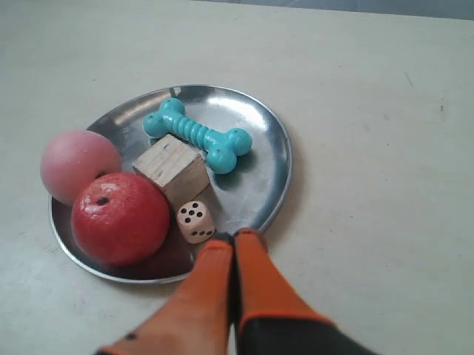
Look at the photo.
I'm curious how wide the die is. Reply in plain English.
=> Close to 3 centimetres.
